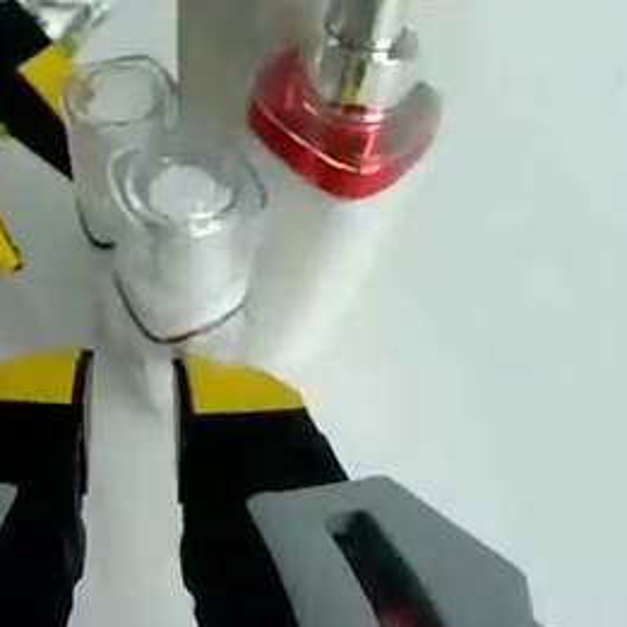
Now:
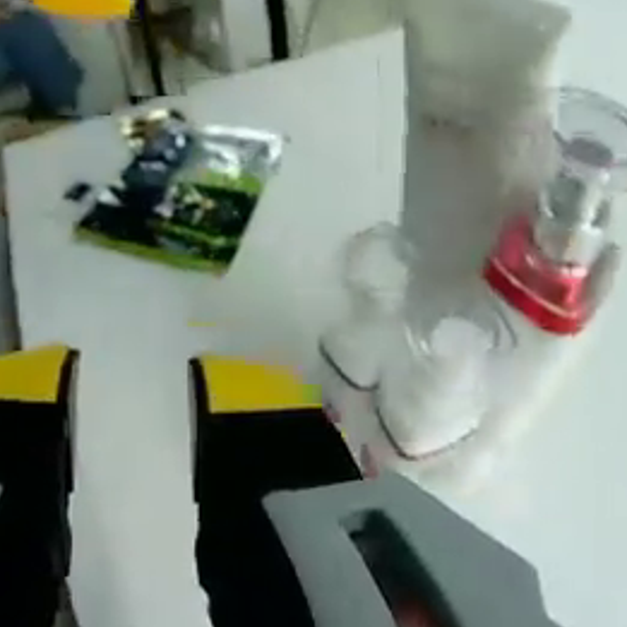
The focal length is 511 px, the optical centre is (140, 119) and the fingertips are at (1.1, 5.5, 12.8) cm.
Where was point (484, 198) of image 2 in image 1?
[253, 30]
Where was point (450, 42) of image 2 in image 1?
out of view
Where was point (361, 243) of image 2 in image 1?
[101, 74]
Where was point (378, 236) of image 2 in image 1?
[123, 68]
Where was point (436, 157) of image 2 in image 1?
out of view
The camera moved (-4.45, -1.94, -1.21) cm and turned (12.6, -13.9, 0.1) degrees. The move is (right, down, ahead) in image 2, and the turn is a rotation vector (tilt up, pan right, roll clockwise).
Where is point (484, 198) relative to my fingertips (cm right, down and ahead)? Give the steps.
In image 1: (253, 30)
Lens distortion: too large to triangulate
Depth by eye ≈ 13.4 cm
Right of the camera ≈ 10.9 cm
Down from the camera ≈ 2.5 cm
Offset = (right, down, depth) − fingertips = (10.9, 2.5, 13.4) − (1.1, 5.5, 12.8) = (9.8, -3.0, 0.6) cm
Between the fingers? no
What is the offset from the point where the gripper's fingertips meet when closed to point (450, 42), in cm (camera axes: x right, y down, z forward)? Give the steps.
In image 1: out of view, so can't triangulate
Depth by eye ≈ 13.3 cm
Right of the camera ≈ 9.4 cm
Down from the camera ≈ -2.4 cm
Offset = (right, down, depth) − fingertips = (9.4, -2.4, 13.3) − (1.1, 5.5, 12.8) = (8.3, -7.9, 0.5) cm
Between the fingers? no
